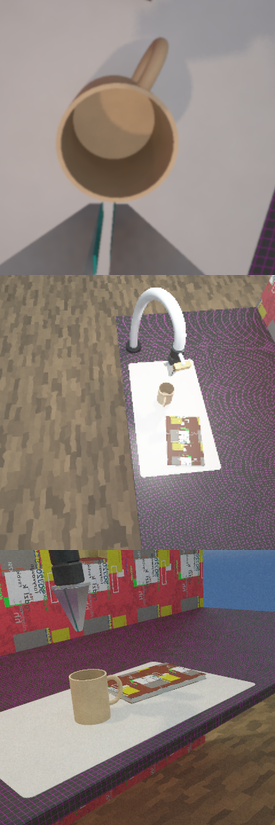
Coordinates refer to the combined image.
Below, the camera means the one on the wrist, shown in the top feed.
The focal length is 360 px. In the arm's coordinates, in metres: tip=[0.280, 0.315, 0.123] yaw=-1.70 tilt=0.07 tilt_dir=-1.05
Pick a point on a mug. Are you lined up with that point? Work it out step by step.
Mug: pixel (120, 133)
Where the gripper would land: (106, 123)
Error right in the image ≈ 0.012 m
Error up in the image ≈ -0.009 m
Image right, in the arm's axes = (cos(yaw), sin(yaw)) = (cos(-1.70), sin(-1.70)) = (-0.129, -0.992)
Image up, in the arm's axes = (-sin(yaw), cos(yaw)) = (0.992, -0.129)
Move = error right × image right + error up × image up = 0.012 × (-0.129, -0.992) + (-0.009) × (0.992, -0.129) = (-0.010, -0.011) m
Goal = tip + move = (0.280, 0.315) + (-0.010, -0.011) = (0.270, 0.304) m
Distance to move = √((-0.010)² + (-0.011)²) = 0.015 m
Lined up (within 0.02 m)? 0.015 < 0.02, so yes
